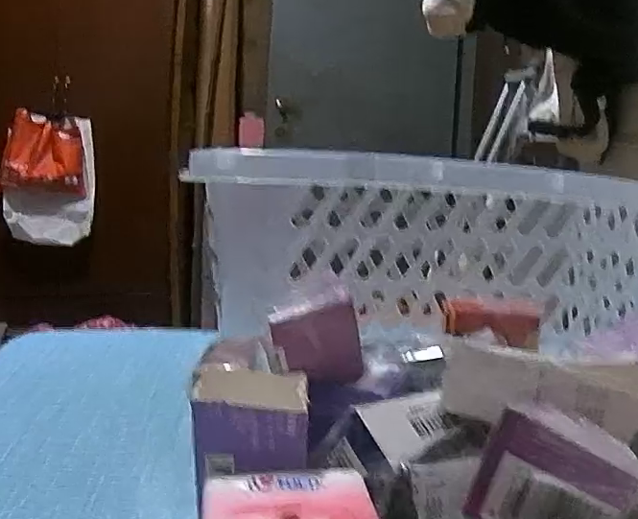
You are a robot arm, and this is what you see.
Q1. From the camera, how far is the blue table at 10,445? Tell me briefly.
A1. Maybe 0.31 m.

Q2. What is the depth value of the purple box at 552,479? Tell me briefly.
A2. Estimated at 0.17 m.

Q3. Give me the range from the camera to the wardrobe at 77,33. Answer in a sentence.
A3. The depth is 2.33 m.

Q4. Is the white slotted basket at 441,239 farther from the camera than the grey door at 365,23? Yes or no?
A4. no

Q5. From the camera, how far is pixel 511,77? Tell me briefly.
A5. Around 2.01 m.

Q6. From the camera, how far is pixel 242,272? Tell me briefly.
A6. Around 0.36 m.

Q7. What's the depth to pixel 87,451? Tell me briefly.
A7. Maybe 0.30 m.

